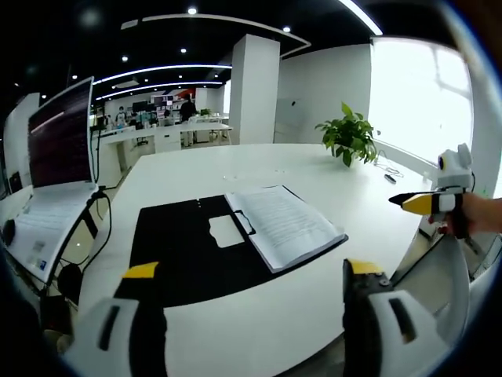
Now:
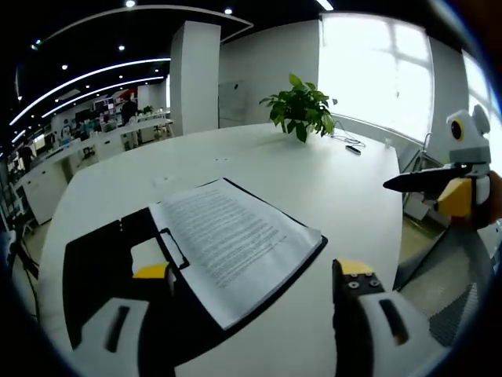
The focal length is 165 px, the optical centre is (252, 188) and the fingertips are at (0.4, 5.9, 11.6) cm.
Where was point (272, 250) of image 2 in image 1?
[311, 232]
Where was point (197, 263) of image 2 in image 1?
[261, 232]
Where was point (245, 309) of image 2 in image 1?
[288, 261]
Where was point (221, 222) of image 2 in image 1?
[280, 212]
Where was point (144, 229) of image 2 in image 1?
[220, 208]
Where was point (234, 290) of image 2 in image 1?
[284, 250]
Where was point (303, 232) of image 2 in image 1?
[332, 227]
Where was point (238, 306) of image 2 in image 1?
[284, 259]
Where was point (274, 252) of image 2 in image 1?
[312, 234]
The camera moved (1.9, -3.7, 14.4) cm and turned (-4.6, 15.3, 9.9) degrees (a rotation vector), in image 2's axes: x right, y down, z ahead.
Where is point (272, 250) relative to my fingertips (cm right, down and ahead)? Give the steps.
In image 1: (311, 232)
Lens distortion: small
Corrected for the turn = (311, 232) rotated by (4.6, -15.3, -9.9) degrees = (269, 210)
Disparity in y = 210 − 250 = -40 px
Pixels from centre = 210 − 188 = 22 px
Depth = (focal length × move down − pixels from centre × move ahead) ÷ disparity = (165 × (-3.7) − 22 × 14.4) ÷ (-40) = (-610.5 − 316.8) ÷ (-40) = -927.3 ÷ (-40) = 23.2 cm
Right of the camera ≈ 2.9 cm
Down from the camera ≈ 9.1 cm
From the fingertips = (right, down, depth) − fingertips = (2.9, 9.1, 23.2) − (0.4, 5.9, 11.6) = (2.5, 3.2, 11.6) cm
If I closed now, would that point be between the fingertips? no
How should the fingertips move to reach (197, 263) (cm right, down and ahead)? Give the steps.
In image 1: (261, 232)
Lens distortion: too large to triangulate
Estimated depth ≈ 21.1 cm
Right of the camera ≈ -8.0 cm
Down from the camera ≈ 10.8 cm
From the fingertips = (right, down, depth) − fingertips = (-8.0, 10.8, 21.1) − (0.4, 5.9, 11.6) = (-8.4, 4.9, 9.5) cm
If I closed now, would that point be between the fingertips? no
